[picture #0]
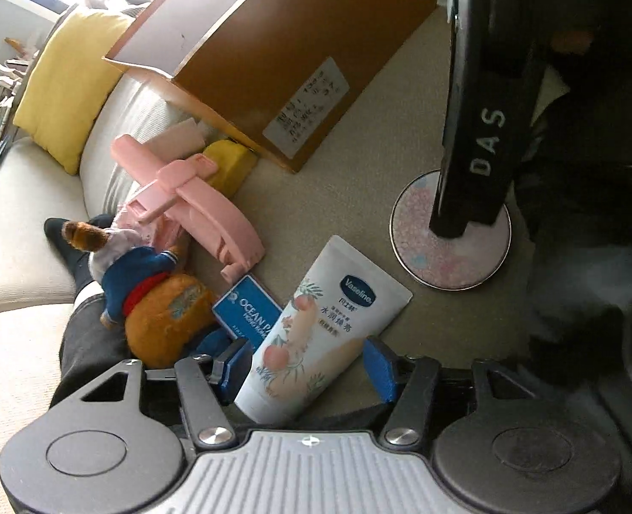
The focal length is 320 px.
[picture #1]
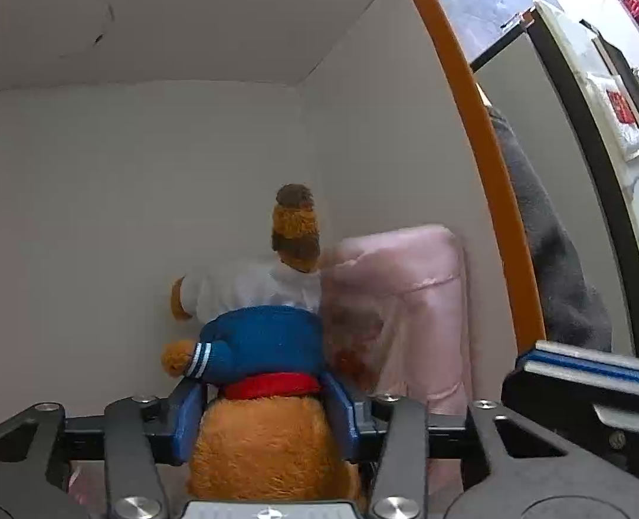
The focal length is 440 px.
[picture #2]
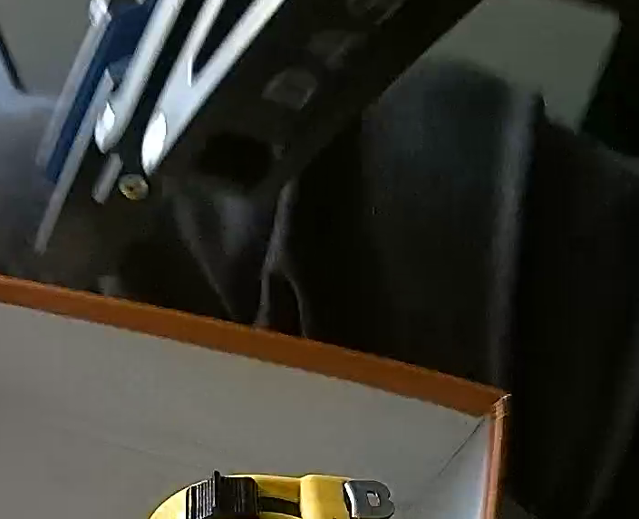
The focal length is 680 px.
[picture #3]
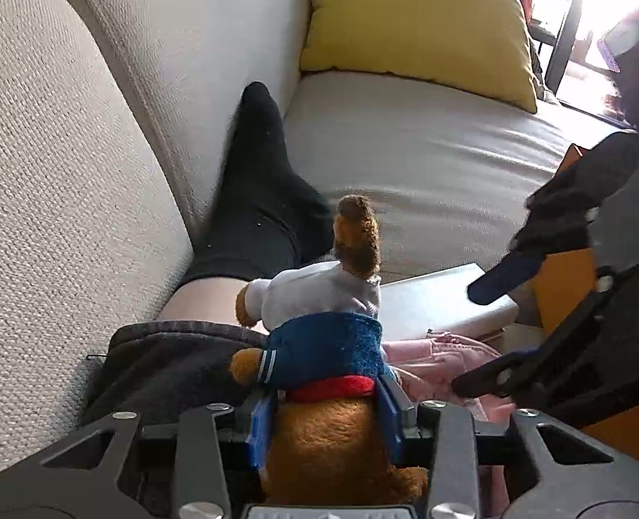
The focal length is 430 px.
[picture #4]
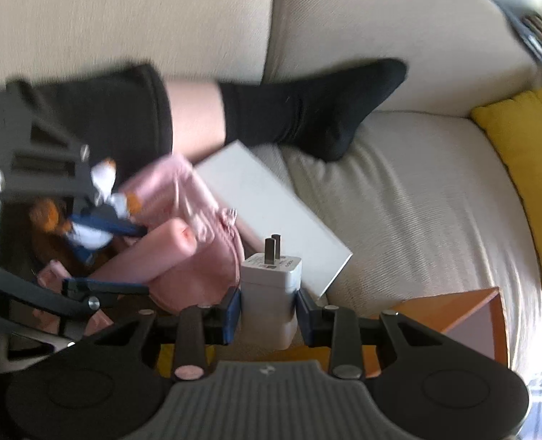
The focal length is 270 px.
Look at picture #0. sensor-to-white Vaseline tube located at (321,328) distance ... 16.8 cm
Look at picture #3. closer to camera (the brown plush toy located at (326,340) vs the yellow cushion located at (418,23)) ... The brown plush toy
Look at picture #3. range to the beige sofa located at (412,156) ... 46.2 cm
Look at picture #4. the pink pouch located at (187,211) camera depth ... 16.2 cm
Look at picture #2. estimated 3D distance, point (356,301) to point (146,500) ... 9.3 cm
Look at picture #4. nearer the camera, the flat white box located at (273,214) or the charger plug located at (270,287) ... The charger plug
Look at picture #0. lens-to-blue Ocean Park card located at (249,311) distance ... 19.6 cm
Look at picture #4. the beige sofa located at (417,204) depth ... 25.1 cm
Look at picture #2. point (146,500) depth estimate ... 20.1 cm
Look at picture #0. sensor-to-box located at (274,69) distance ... 15.9 cm
